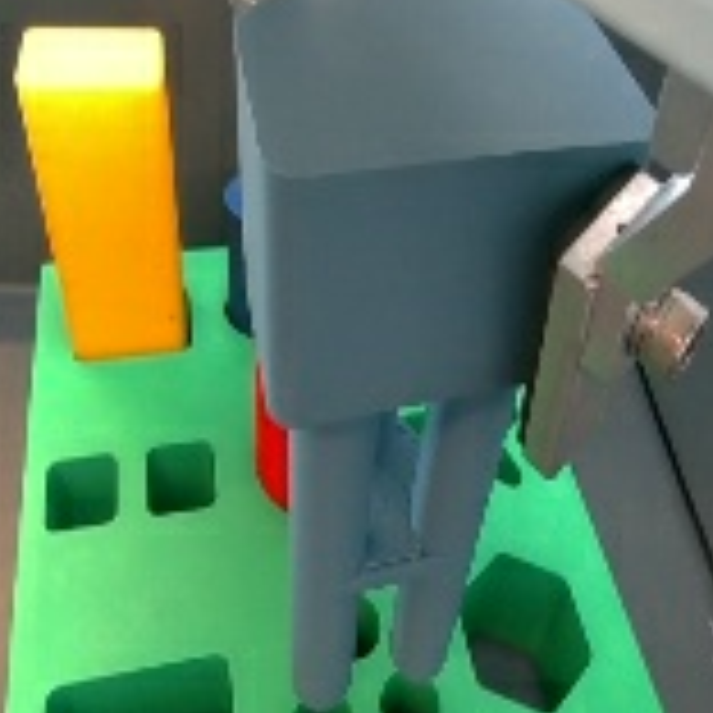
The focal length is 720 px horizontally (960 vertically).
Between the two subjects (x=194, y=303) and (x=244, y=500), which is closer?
(x=244, y=500)

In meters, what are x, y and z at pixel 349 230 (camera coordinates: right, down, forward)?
(-0.001, -0.015, 0.118)

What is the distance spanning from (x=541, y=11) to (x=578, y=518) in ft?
0.647

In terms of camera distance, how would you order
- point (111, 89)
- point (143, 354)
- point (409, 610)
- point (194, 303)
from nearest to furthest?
point (409, 610)
point (111, 89)
point (143, 354)
point (194, 303)

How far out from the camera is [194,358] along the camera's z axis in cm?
33.2

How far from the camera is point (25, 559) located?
0.881 feet

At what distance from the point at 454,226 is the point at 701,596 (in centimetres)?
29.1

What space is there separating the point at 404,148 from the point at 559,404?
0.140 feet

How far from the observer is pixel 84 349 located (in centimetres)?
32.2

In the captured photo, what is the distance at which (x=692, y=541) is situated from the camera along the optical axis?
0.361 m

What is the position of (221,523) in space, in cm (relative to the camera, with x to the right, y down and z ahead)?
(-5.4, 5.0, 28.4)

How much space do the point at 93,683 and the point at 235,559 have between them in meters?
0.060

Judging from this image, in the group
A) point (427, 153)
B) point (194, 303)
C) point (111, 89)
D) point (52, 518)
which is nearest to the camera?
point (427, 153)

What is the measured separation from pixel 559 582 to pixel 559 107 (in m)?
0.198

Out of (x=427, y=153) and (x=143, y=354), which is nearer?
(x=427, y=153)

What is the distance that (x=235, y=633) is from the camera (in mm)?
259

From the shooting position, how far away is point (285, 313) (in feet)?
0.411

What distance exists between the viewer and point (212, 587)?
26.9 cm

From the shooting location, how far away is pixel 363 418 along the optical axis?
154 millimetres

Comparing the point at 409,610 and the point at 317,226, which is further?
the point at 409,610

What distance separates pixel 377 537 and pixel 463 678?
8.6cm

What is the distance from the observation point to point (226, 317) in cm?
34.9

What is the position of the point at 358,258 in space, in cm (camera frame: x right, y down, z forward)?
(0.1, -1.2, 12.1)
